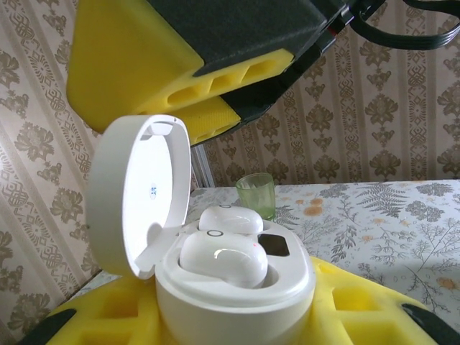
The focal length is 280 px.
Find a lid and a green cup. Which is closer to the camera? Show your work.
Lid: pixel (133, 152), depth ~ 5.7 cm
Green cup: pixel (261, 203), depth ~ 59.1 cm
Comparison: 5.7 < 59.1
Closer to the camera: lid
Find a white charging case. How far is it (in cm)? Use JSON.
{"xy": [218, 314], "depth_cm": 5.2}
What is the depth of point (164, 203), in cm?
9.1
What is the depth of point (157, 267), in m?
0.066
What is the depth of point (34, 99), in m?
0.518
